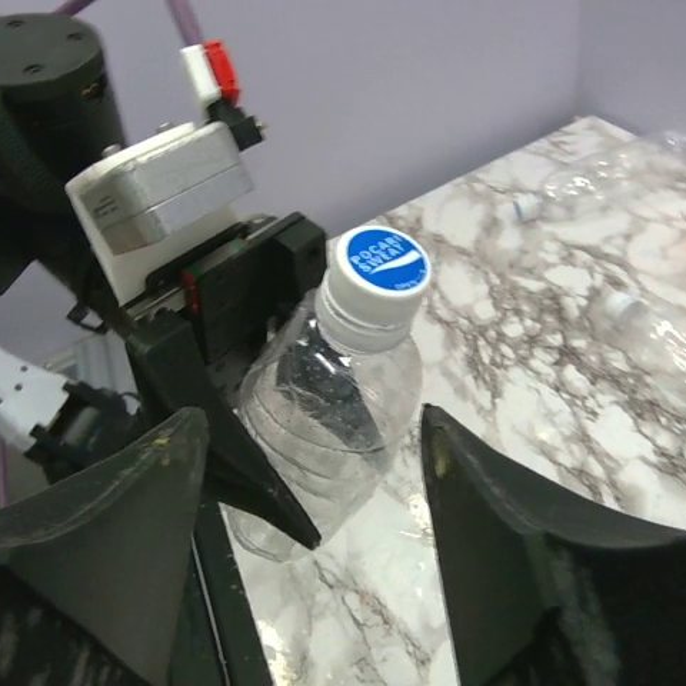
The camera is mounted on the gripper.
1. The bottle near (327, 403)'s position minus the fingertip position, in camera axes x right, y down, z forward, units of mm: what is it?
(4, 0, 47)
